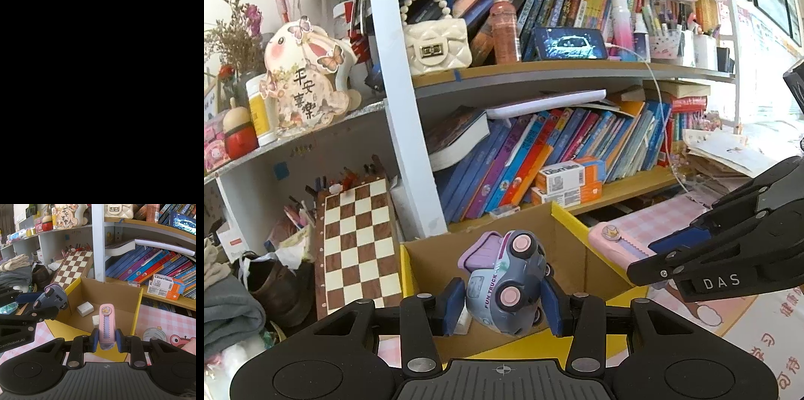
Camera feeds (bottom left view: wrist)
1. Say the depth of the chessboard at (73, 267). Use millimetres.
Its depth is about 471 millimetres.
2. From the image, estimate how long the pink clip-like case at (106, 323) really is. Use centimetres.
Looks like 6.6 centimetres.
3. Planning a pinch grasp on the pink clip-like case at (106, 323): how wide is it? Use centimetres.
Just about 2.2 centimetres.
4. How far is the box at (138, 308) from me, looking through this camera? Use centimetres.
That's 28.0 centimetres.
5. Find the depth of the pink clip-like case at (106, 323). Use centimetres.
Estimated at 15.1 centimetres.
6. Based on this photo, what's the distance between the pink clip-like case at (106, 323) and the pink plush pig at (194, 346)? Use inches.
approx 11.5 inches
